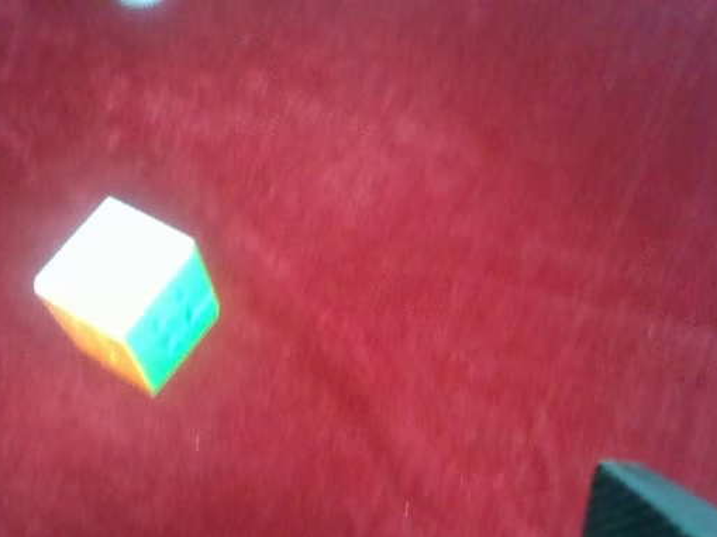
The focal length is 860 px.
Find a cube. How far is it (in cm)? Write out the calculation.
Position in the image: (127, 295)
Edge pixels: (70, 238), (198, 344)
Apparent size = √((198 - 70)² + (344 - 238)²) = 166 px
Physical size ≈ 8.0 cm
Distance from the camera = focal length · physical size / apparent size = 860 · 8.0 / 166 = 41.4 cm
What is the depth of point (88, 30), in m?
0.571
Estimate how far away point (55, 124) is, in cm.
53.1
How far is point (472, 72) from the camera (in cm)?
50.1
